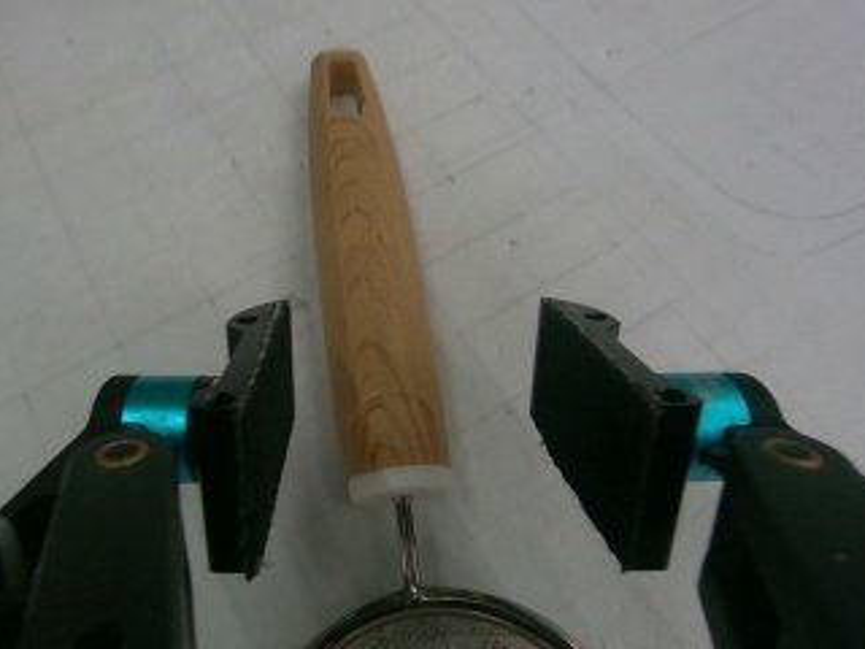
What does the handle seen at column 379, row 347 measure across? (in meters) 0.022
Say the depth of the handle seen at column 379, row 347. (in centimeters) 11.7
